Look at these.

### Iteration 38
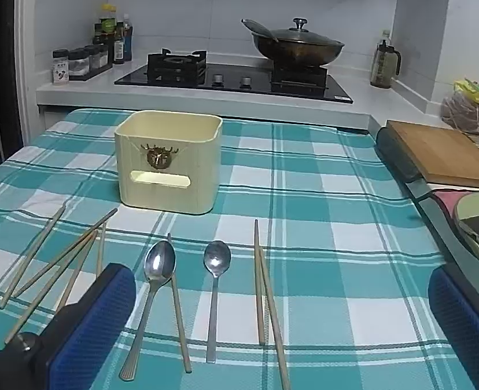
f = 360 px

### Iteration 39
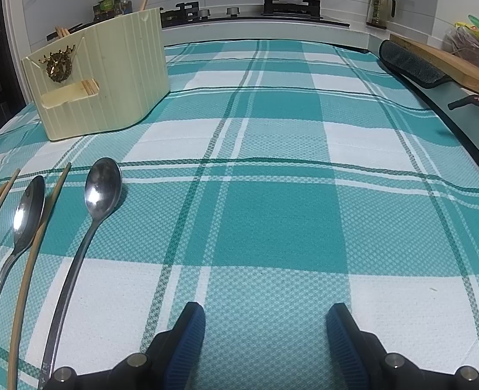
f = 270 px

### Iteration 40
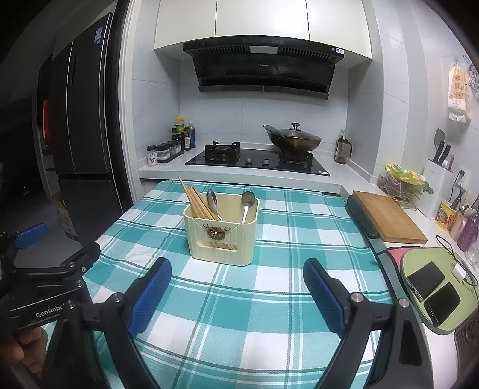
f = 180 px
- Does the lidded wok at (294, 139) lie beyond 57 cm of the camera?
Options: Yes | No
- Yes
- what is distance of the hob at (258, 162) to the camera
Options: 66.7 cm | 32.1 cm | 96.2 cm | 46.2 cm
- 96.2 cm
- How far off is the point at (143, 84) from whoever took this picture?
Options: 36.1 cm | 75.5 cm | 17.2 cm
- 75.5 cm
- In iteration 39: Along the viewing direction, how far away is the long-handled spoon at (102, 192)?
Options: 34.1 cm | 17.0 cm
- 17.0 cm
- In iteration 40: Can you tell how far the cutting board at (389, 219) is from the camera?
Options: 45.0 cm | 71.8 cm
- 45.0 cm
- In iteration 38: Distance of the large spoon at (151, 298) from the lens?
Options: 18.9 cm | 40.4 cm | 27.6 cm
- 40.4 cm
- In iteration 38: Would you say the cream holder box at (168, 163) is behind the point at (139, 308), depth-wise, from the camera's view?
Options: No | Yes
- Yes
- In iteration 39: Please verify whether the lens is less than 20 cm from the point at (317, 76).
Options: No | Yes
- No
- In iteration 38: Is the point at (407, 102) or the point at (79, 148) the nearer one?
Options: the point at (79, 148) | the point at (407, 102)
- the point at (79, 148)
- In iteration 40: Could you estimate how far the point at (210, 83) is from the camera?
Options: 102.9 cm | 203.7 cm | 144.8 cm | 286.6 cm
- 102.9 cm
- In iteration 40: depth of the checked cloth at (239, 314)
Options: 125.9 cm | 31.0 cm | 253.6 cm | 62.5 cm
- 31.0 cm
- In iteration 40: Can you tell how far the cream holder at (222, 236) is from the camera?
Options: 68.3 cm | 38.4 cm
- 38.4 cm
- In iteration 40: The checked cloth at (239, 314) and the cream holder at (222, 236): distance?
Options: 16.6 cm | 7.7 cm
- 16.6 cm
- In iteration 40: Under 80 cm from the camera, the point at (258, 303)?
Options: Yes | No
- Yes
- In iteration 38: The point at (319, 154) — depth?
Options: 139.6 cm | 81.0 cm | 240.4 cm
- 81.0 cm
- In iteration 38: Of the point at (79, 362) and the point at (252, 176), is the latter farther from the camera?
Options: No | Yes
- Yes
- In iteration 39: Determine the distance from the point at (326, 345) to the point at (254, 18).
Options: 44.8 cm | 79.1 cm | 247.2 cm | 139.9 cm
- 79.1 cm
